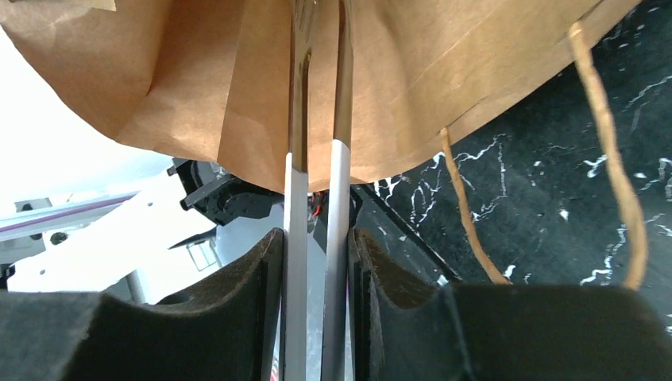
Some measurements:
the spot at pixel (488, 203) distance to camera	24.7 centimetres.
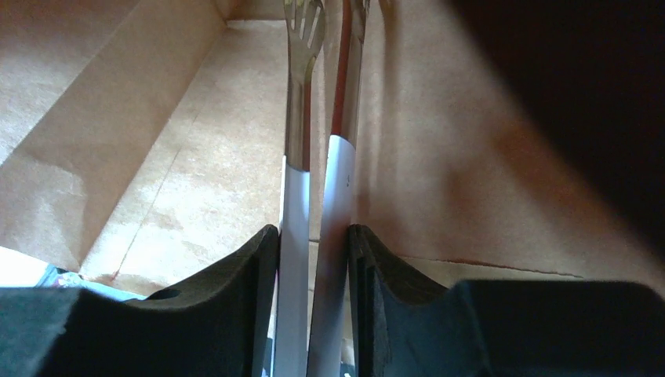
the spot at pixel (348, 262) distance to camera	14.4 centimetres.
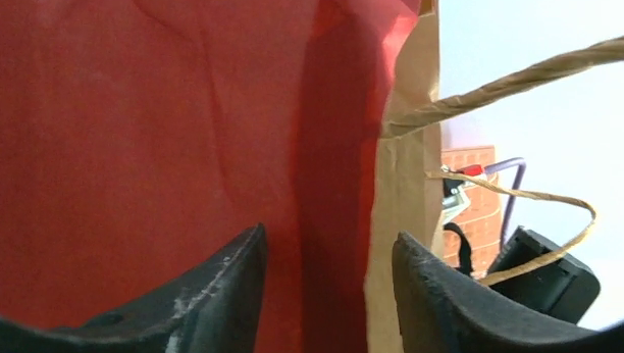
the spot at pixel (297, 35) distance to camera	16.5 centimetres.
